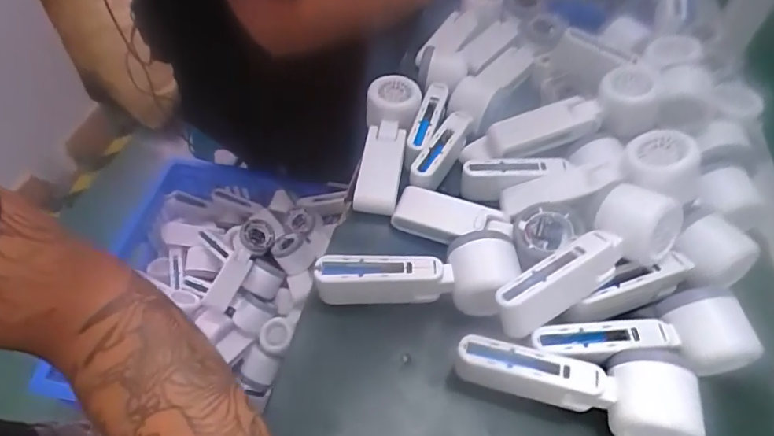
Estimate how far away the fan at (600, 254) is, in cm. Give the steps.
Opposite edges: (503, 327), (679, 204)
Actual span: about 16.7 cm
Apparent span = sqrt((679 - 503)^2 + (327 - 204)^2) = 215 px
Focal length: about 490 px
Depth = focal length * actual span / apparent span = 490 * 16.7 / 215 = 38.1 cm
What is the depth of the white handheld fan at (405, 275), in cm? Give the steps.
Opposite edges: (315, 273), (519, 273)
Actual span: about 16.7 cm
Apparent span = 519 - 315 = 204 px
Depth = focal length * actual span / apparent span = 490 * 16.7 / 204 = 40.1 cm
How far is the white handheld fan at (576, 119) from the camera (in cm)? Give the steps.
Opposite edges: (494, 153), (657, 77)
Actual span: about 17.9 cm
Apparent span = sqrt((657 - 494)^2 + (153 - 77)^2) = 180 px
Depth = focal length * actual span / apparent span = 490 * 17.9 / 180 = 48.7 cm
